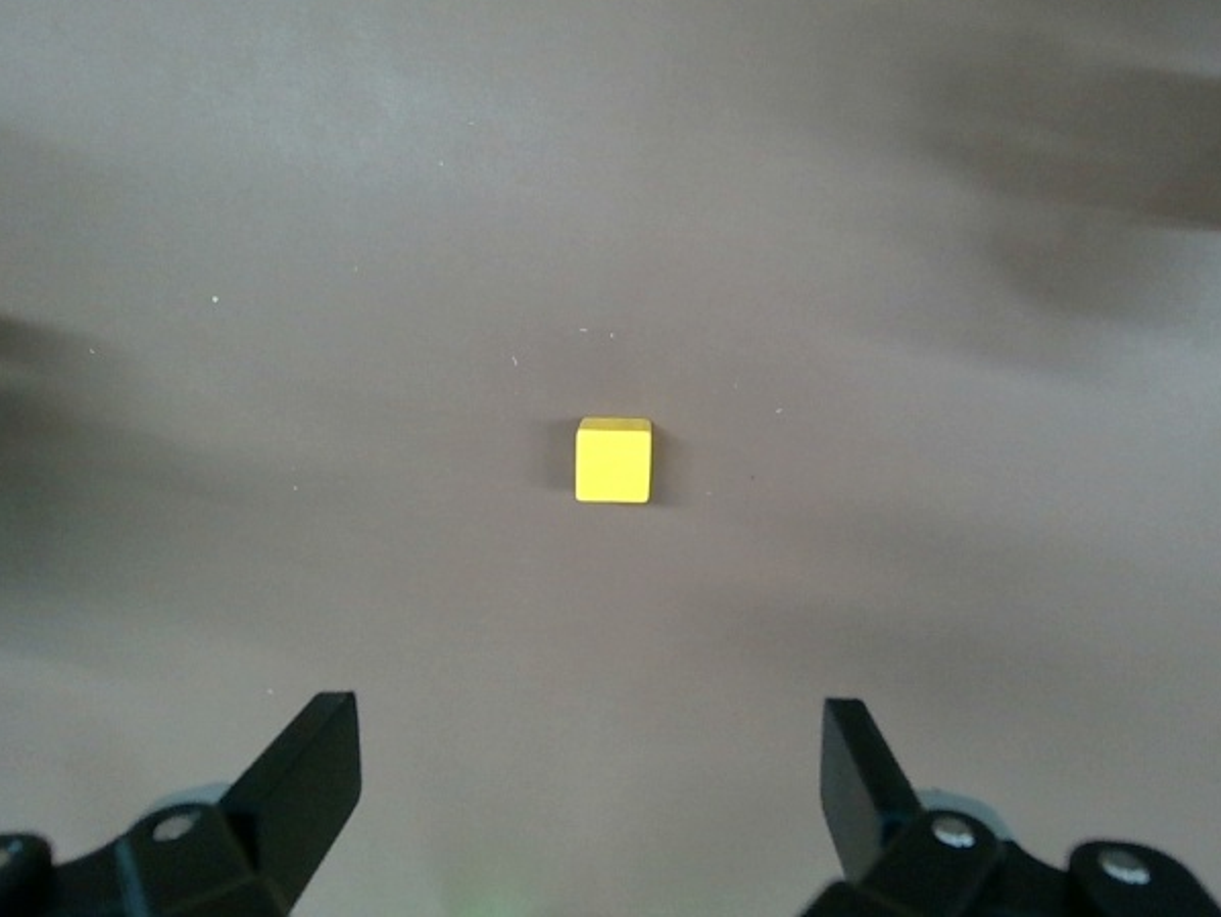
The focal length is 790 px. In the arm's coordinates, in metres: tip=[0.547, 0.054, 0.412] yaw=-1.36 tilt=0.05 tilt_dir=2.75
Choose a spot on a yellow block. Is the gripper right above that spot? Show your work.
Yellow block: at (615, 446)
Going straight down, the gripper lands at: (645, 430)
Gap right in the image ≈ -0.021 m
Gap up in the image ≈ -0.010 m
Image right, in the arm's axes = (cos(yaw), sin(yaw)) = (cos(-1.36), sin(-1.36)) = (0.209, -0.978)
Image up, in the arm's axes = (-sin(yaw), cos(yaw)) = (0.978, 0.209)
Move = gap right × image right + gap up × image up = -0.021 × (0.209, -0.978) + (-0.010) × (0.978, 0.209) = (-0.014, 0.018) m
Goal = tip + move = (0.547, 0.054) + (-0.014, 0.018) = (0.533, 0.072) m
Length of the move = √((-0.014)² + 0.018²) = 0.023 m
Lined up (within 0.02 m)? 0.023 ≥ 0.02, so no
